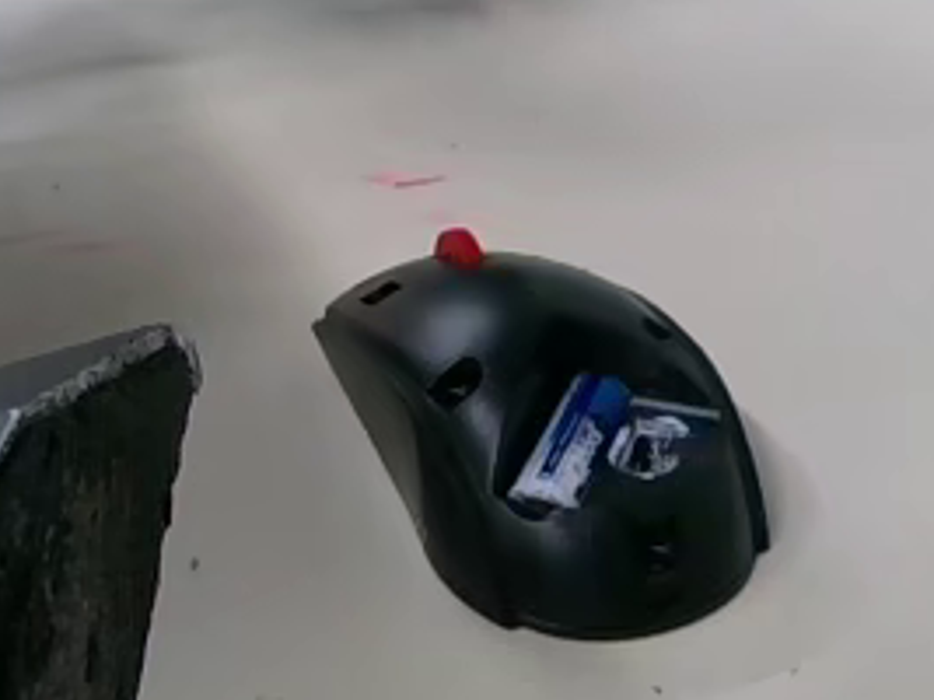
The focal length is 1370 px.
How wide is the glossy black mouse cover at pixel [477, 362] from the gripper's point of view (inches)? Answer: roughly 2.3 in
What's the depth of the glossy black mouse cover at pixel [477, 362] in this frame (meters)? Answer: roughly 0.242 m
